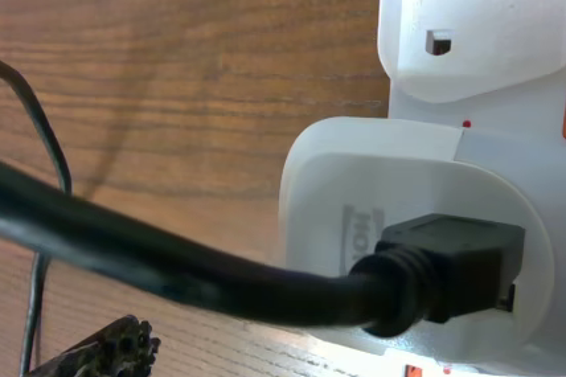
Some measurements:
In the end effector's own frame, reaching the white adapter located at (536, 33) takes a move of 42mm to the right, 62mm up and 28mm forward.
